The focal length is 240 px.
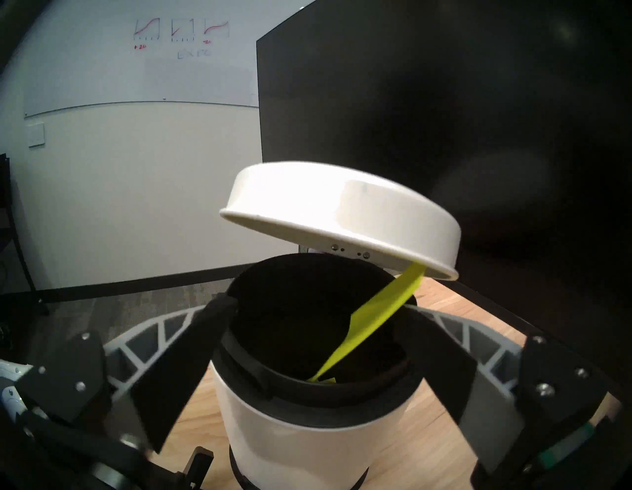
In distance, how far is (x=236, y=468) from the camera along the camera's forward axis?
0.23 m

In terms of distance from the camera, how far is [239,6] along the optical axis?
113.6 cm

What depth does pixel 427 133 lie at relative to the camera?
23.8 centimetres

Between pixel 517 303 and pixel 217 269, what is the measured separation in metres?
1.88

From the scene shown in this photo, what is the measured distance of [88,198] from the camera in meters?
1.23

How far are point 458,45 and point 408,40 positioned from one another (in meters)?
0.06

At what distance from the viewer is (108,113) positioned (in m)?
1.10

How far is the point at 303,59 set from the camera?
38.5cm

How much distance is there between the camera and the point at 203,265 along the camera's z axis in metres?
1.77

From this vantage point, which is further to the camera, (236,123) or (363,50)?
(236,123)

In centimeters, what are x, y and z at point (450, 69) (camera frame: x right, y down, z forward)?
(13.0, -16.0, 19.6)

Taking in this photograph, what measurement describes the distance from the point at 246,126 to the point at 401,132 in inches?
57.32

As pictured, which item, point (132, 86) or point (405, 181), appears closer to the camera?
point (405, 181)

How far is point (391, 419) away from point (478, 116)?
245mm

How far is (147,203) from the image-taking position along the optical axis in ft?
4.62

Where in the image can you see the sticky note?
(379, 311)

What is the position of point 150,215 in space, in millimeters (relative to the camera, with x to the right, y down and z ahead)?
(-1037, -153, 1448)
